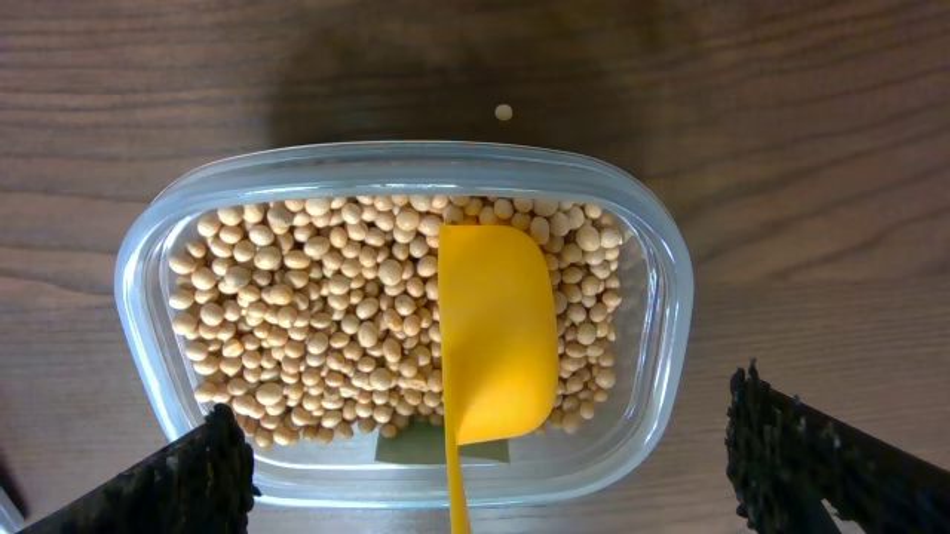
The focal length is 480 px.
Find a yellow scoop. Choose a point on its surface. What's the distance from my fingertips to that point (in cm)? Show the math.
Where the fingertips would meet: pixel (469, 441), depth ≈ 9.5 cm
Yellow scoop: pixel (498, 327), depth ≈ 13.3 cm
Ahead = object depth - fingertip depth = 13.3 - 9.5 = 3.8 cm
Right of the fingertips ≈ 0.8 cm
Down from the fingertips ≈ -1.8 cm
Distance = √(ahead² + right² + down²) = √(3.8² + 0.8² + (-1.8)²) = 4.3 cm
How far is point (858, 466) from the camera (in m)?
0.068
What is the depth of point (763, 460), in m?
0.081
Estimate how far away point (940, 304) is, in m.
0.218
